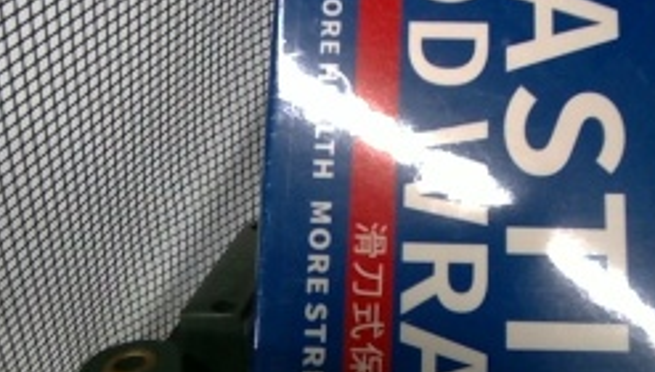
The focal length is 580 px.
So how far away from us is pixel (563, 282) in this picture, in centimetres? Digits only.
5.7

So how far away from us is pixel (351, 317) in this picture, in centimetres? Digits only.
6.0

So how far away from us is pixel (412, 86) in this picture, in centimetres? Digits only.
6.3

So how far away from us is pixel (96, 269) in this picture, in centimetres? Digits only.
24.5

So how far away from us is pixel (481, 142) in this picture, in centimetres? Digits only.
6.0

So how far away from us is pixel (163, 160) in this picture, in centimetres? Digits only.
23.8

